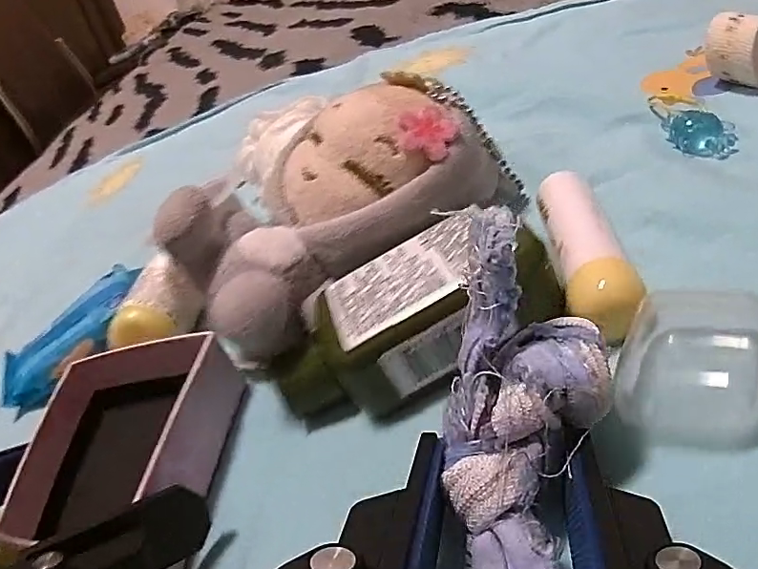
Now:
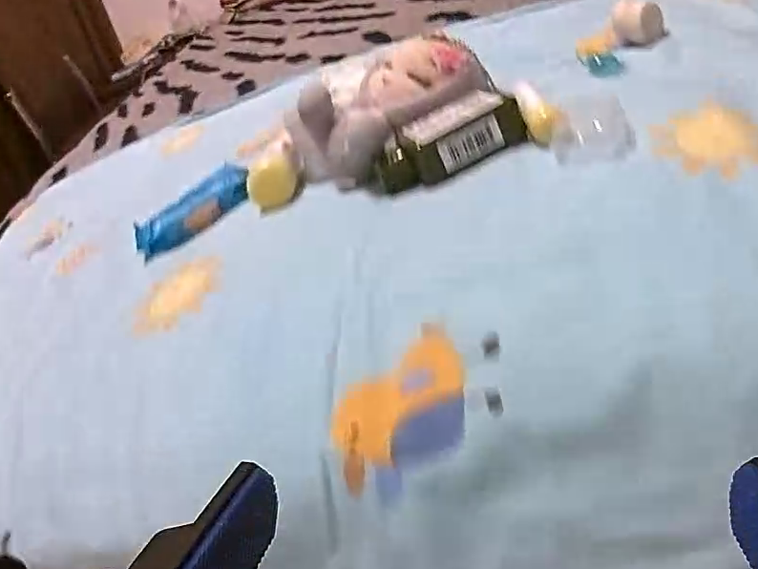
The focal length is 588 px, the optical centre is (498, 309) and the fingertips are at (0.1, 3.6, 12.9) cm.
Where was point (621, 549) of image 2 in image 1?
out of view
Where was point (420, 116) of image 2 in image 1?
[364, 260]
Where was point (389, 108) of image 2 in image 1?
[313, 228]
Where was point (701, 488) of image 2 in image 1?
out of view
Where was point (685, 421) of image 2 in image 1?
out of view
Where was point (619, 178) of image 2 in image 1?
out of view
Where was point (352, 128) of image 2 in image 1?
[239, 281]
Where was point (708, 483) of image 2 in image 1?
out of view
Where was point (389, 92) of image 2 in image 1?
[313, 195]
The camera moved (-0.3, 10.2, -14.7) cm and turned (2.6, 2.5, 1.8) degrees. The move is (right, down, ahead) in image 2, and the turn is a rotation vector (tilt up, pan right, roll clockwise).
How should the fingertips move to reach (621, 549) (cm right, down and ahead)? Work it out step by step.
In image 1: out of view, so can't triangulate
Depth by eye ~ 16.8 cm
Right of the camera ~ 3.8 cm
Down from the camera ~ 7.4 cm
From the fingertips = (right, down, depth) - fingertips = (3.8, 7.4, 16.8) - (0.1, 3.6, 12.9) = (3.7, 3.8, 3.9) cm
Between the fingers? no
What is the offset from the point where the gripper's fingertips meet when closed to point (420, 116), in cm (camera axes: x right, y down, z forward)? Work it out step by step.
In image 1: (364, 260)
Lens distortion: small
With the camera's turn undone = (364, 260) rotated by (-2.6, -2.5, -1.8) degrees = (336, 291)
Disparity in y = 291 - 116 = 175 px
Pixels from centre = 291 - 309 = -18 px
Depth = (focal length * move down - pixels from centre * move ahead) / disparity = (588 * 10.2 - (-18) * (-14.7)) / 175 = (5997.6 - 264.6) / 175 = 5733 / 175 = 32.8 cm
Right of the camera ~ -4.5 cm
Down from the camera ~ -11.2 cm
From the fingertips = (right, down, depth) - fingertips = (-4.5, -11.2, 32.8) - (0.1, 3.6, 12.9) = (-4.6, -14.8, 19.9) cm
Between the fingers? no
